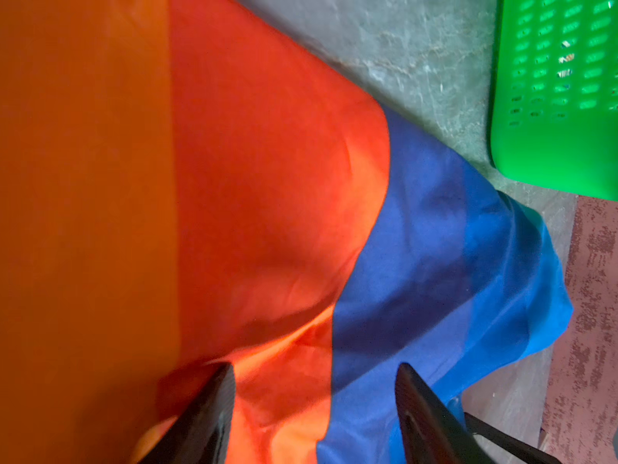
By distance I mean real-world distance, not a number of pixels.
From point (181, 181) to point (479, 60) it is 21 centimeters.
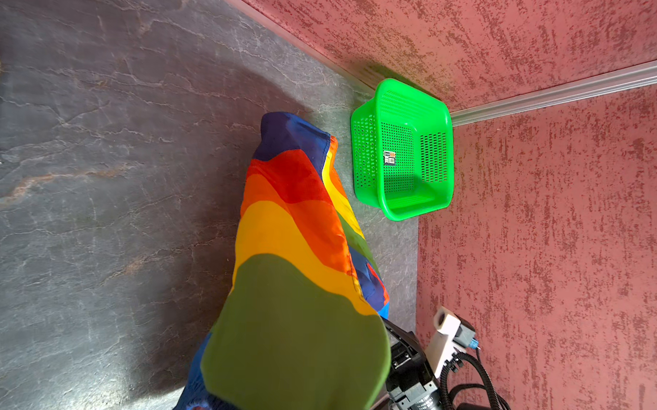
From point (345, 151) to point (149, 142) it is 35 centimeters.
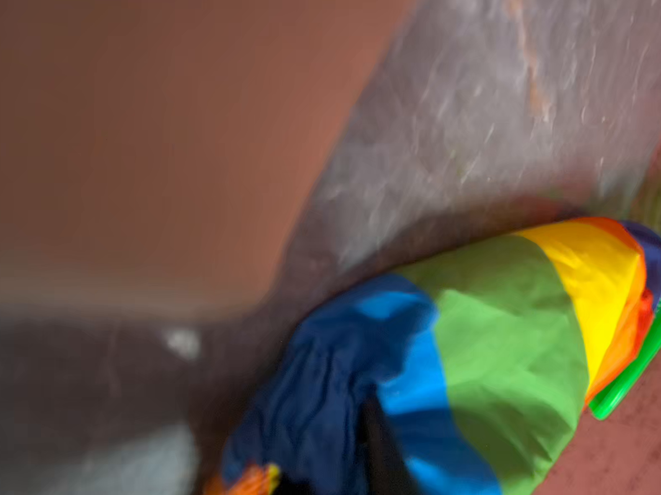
From point (222, 359) to point (425, 44) it is 9 centimeters.
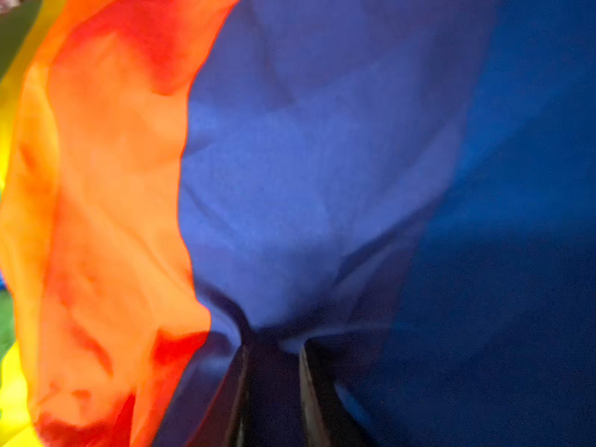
From point (94, 41) to point (304, 416) it is 16 centimeters.
